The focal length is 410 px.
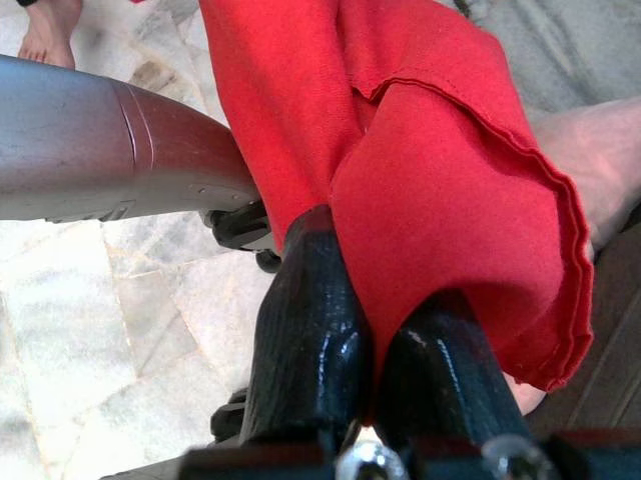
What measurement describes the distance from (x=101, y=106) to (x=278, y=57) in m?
0.18

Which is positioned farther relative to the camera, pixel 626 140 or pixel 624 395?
pixel 626 140

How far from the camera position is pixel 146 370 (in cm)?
80.9

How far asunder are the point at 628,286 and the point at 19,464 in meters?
1.07

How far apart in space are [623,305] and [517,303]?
36.1cm

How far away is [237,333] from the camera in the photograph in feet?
2.59

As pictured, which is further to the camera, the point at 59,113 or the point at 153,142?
the point at 153,142

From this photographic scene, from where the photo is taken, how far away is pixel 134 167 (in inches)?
10.00

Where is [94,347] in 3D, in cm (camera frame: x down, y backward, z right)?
(23.6, -84.2, -46.9)

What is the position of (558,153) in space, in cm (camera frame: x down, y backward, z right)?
(-9.7, -48.3, 28.5)

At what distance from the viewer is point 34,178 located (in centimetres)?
20.7

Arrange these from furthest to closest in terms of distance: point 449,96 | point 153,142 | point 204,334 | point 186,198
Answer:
point 204,334
point 186,198
point 153,142
point 449,96

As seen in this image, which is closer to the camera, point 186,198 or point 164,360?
point 186,198

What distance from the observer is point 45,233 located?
0.93 meters

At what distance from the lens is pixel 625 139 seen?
44.9cm

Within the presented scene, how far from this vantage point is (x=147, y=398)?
2.612ft

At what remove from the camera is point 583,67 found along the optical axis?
80.2cm

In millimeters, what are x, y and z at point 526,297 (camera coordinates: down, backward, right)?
(10, -63, 32)

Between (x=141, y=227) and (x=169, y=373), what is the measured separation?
316mm

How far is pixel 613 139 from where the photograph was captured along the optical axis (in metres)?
0.45

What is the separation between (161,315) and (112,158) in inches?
25.80

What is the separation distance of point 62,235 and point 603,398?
1.02m

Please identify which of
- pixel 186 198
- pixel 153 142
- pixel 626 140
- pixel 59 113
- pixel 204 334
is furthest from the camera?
pixel 204 334
